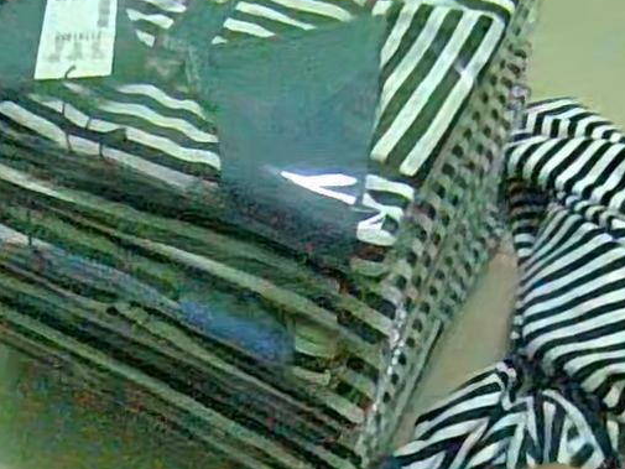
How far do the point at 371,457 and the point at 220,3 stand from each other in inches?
9.99

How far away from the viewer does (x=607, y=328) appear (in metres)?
0.493

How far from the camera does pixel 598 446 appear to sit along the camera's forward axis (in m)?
0.470

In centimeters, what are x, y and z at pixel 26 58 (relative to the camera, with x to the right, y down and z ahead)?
(-13.3, -8.2, 36.2)

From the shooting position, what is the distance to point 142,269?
0.369 m

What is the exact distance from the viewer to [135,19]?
38.2 centimetres

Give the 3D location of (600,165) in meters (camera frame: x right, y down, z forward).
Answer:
(0.208, -0.051, 0.592)

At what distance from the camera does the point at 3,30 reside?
0.373 m

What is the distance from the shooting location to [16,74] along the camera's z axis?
359mm

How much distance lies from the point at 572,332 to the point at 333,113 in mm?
242

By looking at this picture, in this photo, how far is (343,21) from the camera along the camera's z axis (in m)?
0.378

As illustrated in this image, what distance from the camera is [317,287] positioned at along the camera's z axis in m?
0.333

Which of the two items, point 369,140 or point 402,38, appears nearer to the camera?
point 369,140

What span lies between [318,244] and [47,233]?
0.143 meters

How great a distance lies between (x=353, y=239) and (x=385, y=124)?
0.195 feet

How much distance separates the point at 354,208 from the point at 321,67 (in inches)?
3.28

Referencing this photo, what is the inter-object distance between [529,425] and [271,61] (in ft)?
0.874

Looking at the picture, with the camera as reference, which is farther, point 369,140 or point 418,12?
point 418,12

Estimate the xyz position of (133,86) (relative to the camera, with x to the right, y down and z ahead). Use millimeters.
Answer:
(-82, -68, 358)

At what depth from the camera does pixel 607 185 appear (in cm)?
57.7

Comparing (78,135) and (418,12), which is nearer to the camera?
(78,135)
